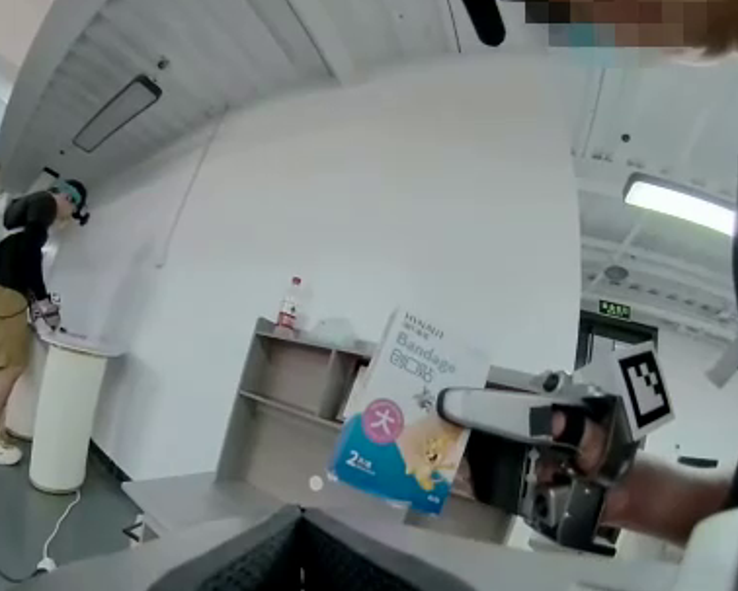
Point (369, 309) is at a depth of 103.0 centimetres.
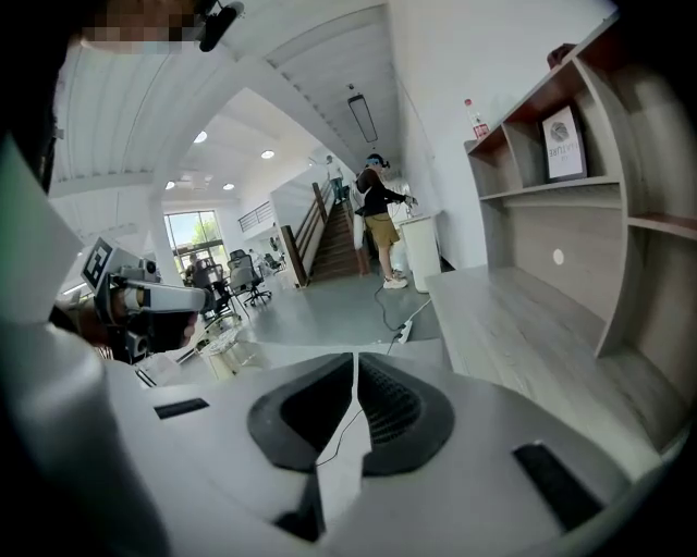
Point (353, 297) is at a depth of 212.9 centimetres.
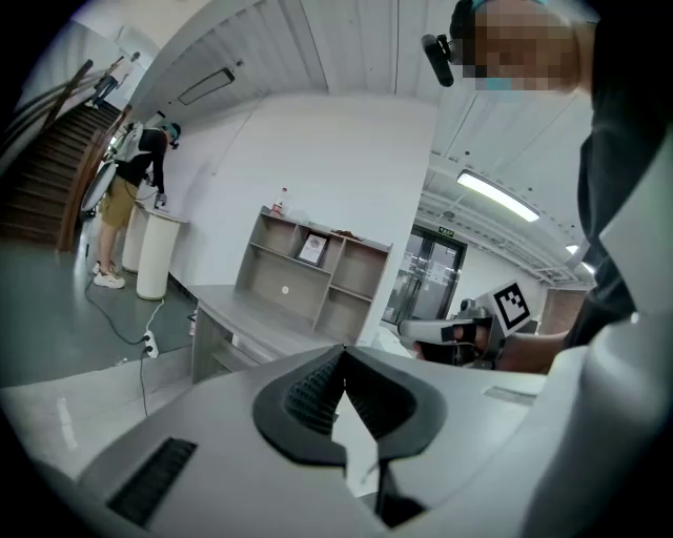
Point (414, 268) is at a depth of 342.7 centimetres.
